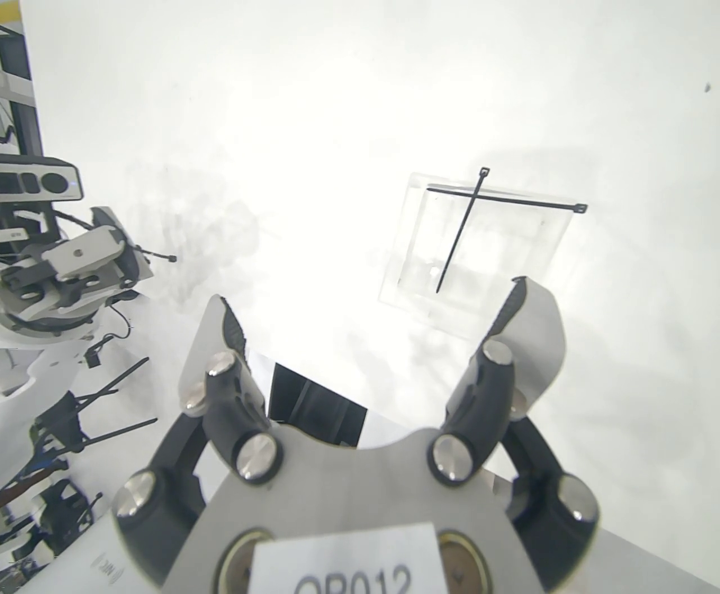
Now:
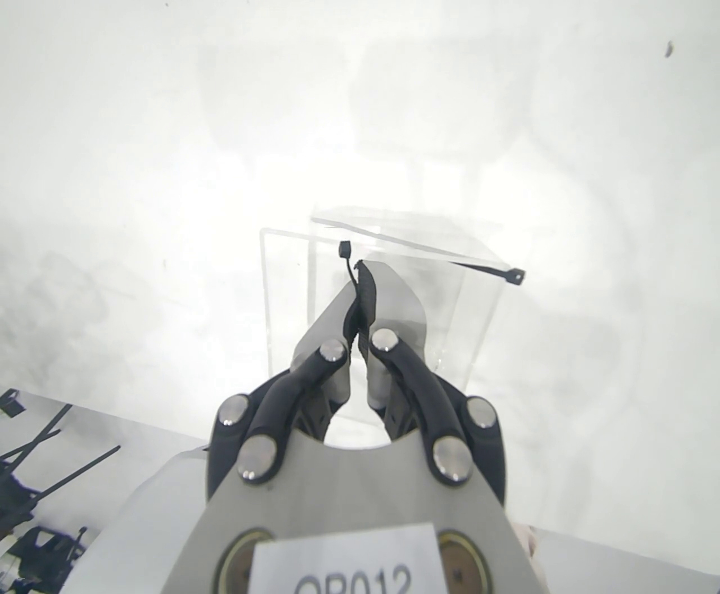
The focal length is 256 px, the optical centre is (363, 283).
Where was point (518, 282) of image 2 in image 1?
[582, 212]
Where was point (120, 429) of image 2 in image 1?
[162, 402]
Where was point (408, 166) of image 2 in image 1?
[507, 157]
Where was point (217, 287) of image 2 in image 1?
[344, 234]
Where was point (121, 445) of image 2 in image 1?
[158, 418]
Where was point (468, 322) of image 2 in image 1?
[535, 278]
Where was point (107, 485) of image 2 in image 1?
[134, 455]
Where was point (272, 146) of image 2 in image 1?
[414, 140]
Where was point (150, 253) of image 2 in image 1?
[305, 206]
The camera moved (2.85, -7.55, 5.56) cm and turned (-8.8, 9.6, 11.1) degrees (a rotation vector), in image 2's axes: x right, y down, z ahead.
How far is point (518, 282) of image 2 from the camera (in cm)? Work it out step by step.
Same point in image 1: (582, 212)
Lens distortion: small
With the camera's turn undone = (582, 212) rotated by (8.8, -9.6, -11.1) degrees = (508, 143)
Parallax in y = 143 - 282 = -139 px
Pixels from centre = 143 - 283 = -140 px
Depth = (focal length * move down - pixels from centre * move ahead) / parallax = (256 * (-7.55) - (-140) * 5.56) / (-139) = (-1932.8 - (-778.4)) / (-139) = -1154.4 / (-139) = 8.3 cm
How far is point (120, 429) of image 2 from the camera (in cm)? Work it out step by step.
Same point in image 1: (162, 402)
Lens distortion: too large to triangulate
Depth by eye: about 169.2 cm
